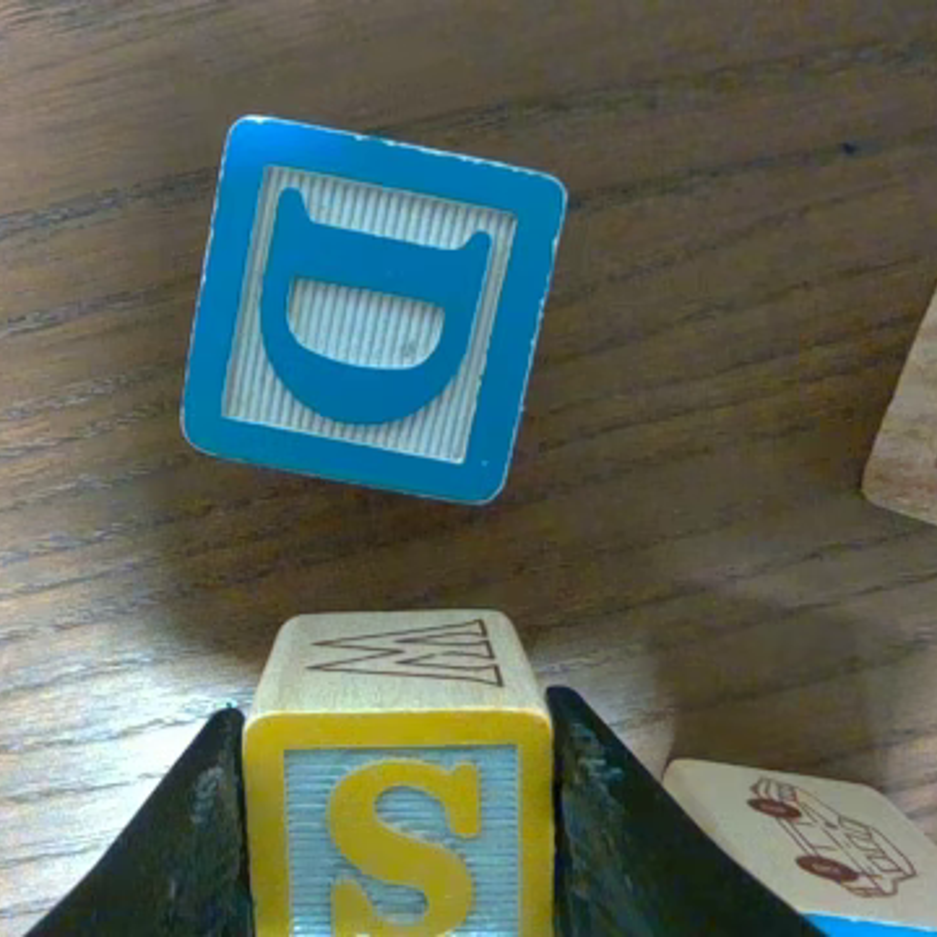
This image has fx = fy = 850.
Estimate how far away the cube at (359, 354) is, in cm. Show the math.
Physical size ~ 3.0 cm
Edge pixels: (335, 477), (401, 145)
Size in the image = sqrt((401 - 335)**2 + (477 - 145)**2) = 338 px
Depth = focal length * physical size / size in the image = 850 * 3.0 / 338 = 7.5 cm
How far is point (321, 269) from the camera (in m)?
0.07
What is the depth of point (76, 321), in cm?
10.6
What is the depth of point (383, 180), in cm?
7.3
